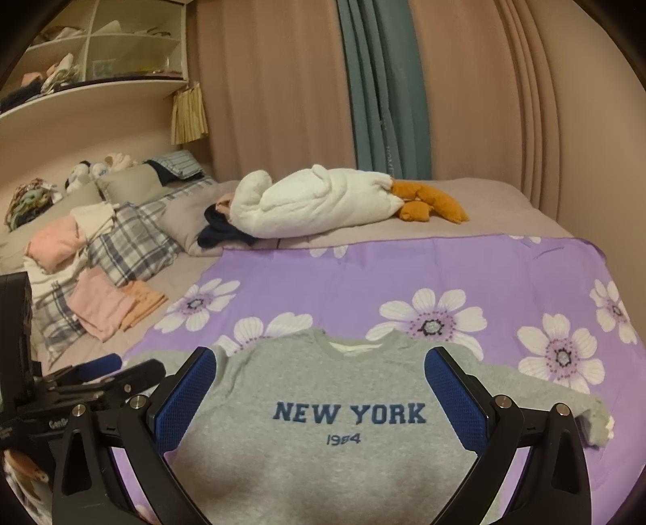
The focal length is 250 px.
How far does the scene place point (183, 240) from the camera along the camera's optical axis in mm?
906

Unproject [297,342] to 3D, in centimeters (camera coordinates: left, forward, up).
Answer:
(4.6, 45.0, -11.9)

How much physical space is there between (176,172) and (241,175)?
468 mm

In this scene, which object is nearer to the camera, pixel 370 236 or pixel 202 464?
pixel 202 464

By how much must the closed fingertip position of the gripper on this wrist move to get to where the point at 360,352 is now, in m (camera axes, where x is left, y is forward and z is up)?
(-0.064, 0.282, -0.091)

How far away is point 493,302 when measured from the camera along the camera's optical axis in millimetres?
448

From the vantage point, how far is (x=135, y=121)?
103.2 centimetres

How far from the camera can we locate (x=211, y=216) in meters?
0.789

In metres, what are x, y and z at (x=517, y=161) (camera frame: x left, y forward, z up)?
(-1.074, 0.952, 0.642)

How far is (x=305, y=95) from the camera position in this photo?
113.9 cm

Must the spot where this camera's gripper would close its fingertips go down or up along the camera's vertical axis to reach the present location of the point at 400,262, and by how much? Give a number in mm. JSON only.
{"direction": "up", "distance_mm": 75}

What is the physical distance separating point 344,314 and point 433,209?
52.5 cm

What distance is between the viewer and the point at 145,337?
0.501 metres

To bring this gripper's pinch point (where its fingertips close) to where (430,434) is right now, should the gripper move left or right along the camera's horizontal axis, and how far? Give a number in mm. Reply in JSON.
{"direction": "right", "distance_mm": 137}

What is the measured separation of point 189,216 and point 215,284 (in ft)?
1.397

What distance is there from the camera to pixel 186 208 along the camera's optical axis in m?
0.920

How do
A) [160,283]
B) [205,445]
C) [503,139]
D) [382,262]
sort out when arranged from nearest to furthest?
[205,445] → [382,262] → [160,283] → [503,139]

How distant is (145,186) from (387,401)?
140.5cm

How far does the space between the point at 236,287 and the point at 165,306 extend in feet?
0.753

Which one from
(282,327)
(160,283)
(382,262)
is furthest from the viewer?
(160,283)

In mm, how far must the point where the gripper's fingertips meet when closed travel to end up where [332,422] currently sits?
237

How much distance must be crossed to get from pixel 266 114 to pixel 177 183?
66.7cm

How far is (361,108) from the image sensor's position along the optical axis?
108.5cm

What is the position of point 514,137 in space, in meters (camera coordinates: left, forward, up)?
(-1.045, 0.891, 0.762)

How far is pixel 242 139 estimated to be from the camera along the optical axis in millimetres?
1372

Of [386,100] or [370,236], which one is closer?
[370,236]
